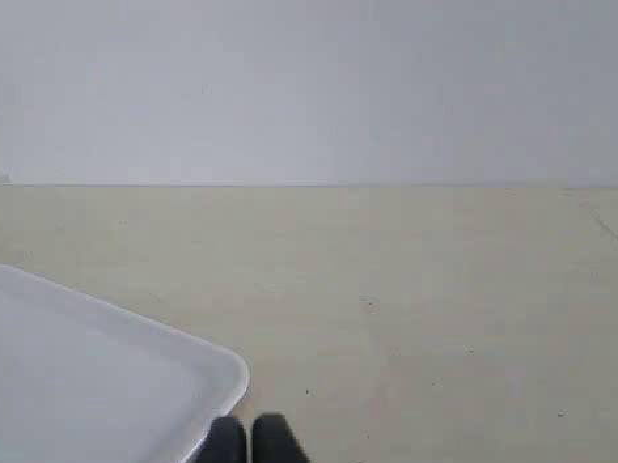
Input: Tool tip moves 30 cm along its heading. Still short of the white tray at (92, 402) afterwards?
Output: No.
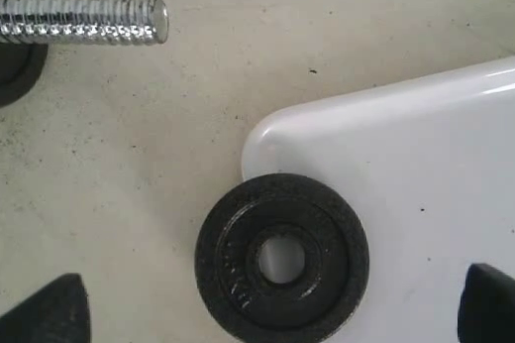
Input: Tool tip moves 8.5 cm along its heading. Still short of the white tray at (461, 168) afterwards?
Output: Yes.
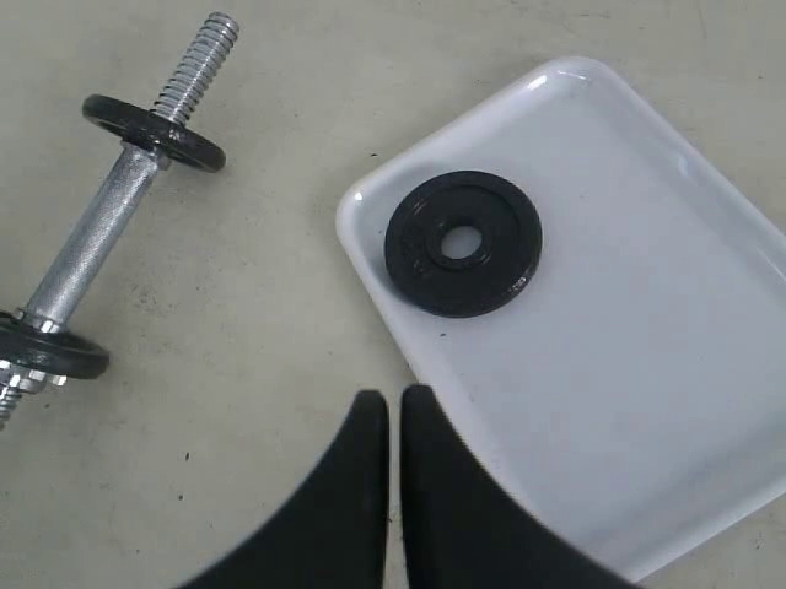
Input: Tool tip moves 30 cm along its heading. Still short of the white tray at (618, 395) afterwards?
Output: No.
